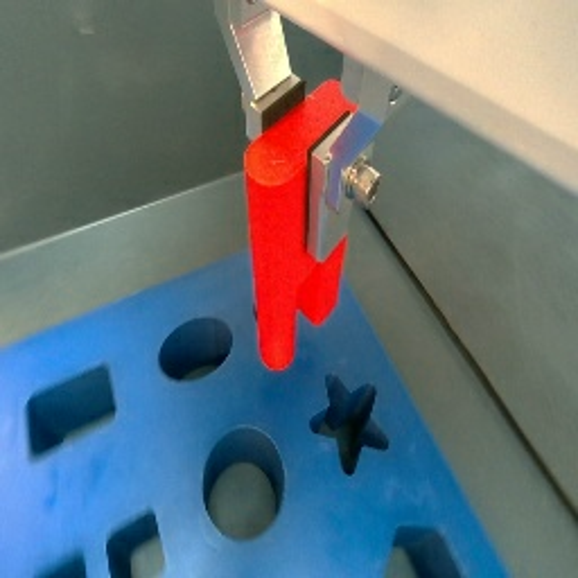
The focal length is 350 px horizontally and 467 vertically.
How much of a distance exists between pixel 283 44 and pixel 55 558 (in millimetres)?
192

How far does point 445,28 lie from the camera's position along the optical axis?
0.209ft

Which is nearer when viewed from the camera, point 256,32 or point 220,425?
point 256,32

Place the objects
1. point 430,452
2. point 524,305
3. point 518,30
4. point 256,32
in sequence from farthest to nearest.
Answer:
point 524,305, point 430,452, point 256,32, point 518,30

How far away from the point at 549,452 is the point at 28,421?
1.100 feet

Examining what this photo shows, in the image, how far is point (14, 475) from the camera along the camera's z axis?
172mm

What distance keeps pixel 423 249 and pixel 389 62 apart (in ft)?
0.886

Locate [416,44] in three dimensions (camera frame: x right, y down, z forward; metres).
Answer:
(0.026, -0.035, 0.067)

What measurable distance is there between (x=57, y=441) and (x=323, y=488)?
164 millimetres

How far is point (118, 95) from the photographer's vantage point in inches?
11.11

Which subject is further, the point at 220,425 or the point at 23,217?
the point at 23,217

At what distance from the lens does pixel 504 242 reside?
27.9 centimetres

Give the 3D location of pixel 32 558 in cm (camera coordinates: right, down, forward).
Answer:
(-11.3, 9.1, 15.8)

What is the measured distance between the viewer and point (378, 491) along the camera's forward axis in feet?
0.621

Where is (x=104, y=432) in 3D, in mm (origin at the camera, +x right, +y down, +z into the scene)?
(-95, 57, 186)

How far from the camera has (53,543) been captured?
16.1cm

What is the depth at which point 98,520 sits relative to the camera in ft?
0.549

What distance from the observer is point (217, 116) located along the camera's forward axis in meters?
0.330

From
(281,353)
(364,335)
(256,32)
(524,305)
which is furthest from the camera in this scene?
(524,305)

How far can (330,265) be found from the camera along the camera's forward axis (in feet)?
0.571

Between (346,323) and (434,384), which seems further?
(434,384)

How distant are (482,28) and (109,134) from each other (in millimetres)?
299

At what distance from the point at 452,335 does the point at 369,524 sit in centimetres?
17.2
